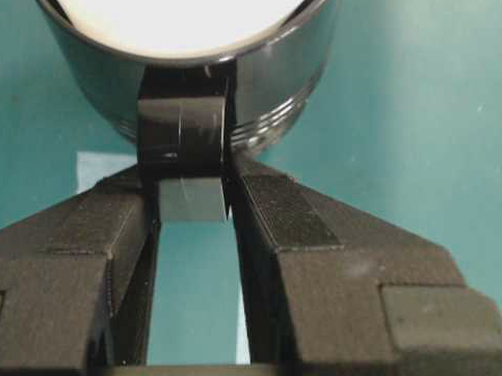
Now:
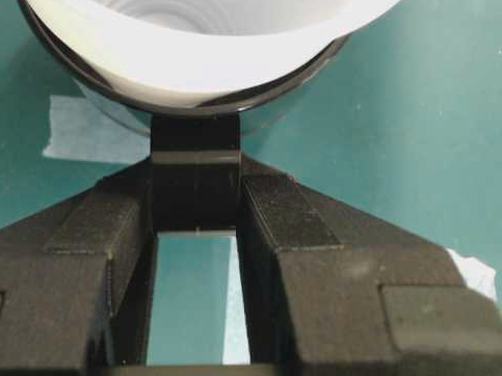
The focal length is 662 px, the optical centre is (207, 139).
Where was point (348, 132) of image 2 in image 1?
[343, 182]
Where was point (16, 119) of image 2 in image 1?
[46, 174]
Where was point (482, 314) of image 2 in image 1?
on the gripper
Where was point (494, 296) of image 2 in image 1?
hidden
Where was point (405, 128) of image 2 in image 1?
[394, 178]
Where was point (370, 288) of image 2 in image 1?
on the gripper
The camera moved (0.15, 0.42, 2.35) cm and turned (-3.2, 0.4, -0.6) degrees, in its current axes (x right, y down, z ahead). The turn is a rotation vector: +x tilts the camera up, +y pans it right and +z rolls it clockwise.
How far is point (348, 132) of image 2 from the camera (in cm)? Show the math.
Same point in image 1: (343, 182)
Lens distortion: small
With the camera's turn undone = (343, 182) rotated by (3.2, -0.4, 0.6) degrees = (338, 146)
Shift in y = 146 - 132 = 14 px
Pixels from centre = 146 - 139 = 7 px
Depth = (focal length × move down - pixels from centre × move ahead) / shift = (662 × 0.42 - 7 × 2.35) / 14 = (278.04 - 16.45) / 14 = 261.59 / 14 = 18.7 cm
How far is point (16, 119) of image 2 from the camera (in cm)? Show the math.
Same point in image 1: (46, 174)
Lens distortion: small
With the camera's turn undone = (46, 174) rotated by (3.2, -0.4, 0.6) degrees = (41, 135)
Shift in x = 41 - 16 = 25 px
Pixels from centre = 41 - 207 = -166 px
Depth = (focal length × move right - pixels from centre × move ahead) / shift = (662 × 0.15 - (-166) × 2.35) / 25 = (99.3 - (-390.1)) / 25 = 489.4 / 25 = 19.6 cm
